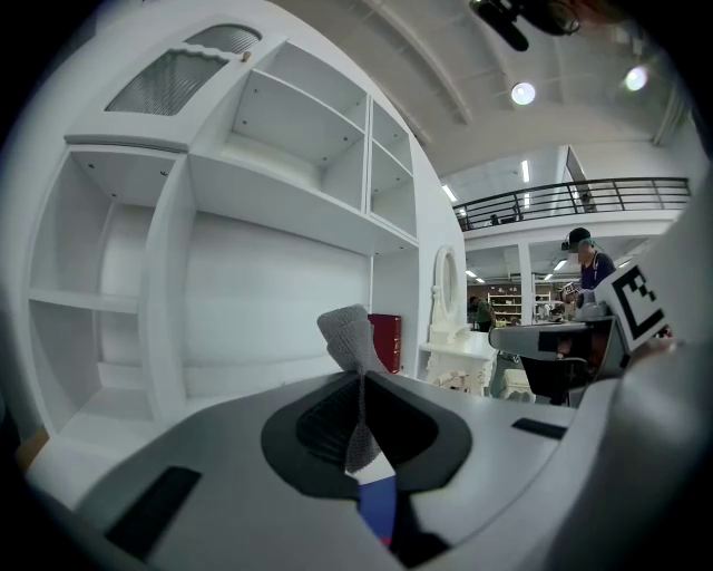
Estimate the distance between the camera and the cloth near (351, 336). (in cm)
11.5
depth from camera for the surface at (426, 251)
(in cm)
122.9
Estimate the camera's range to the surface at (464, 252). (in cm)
208.4
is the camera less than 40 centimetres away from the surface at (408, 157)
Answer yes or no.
no
